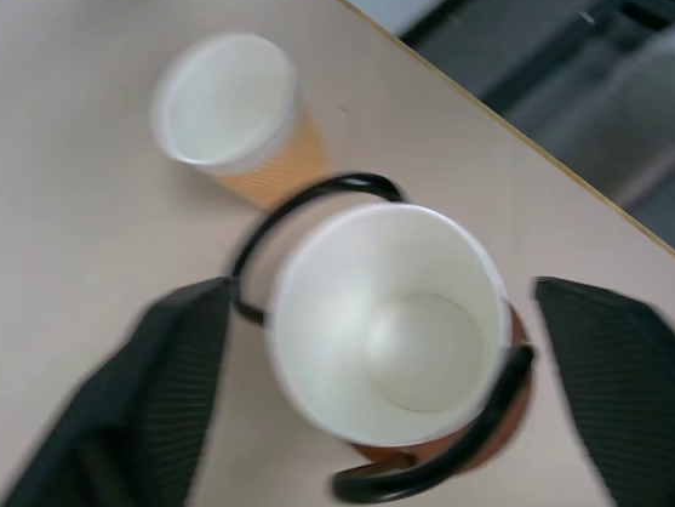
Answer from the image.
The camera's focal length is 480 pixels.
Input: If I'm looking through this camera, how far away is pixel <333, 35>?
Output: roughly 32.2 centimeters
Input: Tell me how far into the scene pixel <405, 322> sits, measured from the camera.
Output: roughly 21.0 centimeters
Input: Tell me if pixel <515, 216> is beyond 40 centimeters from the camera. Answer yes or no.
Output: no
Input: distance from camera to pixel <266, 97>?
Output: roughly 22.8 centimeters
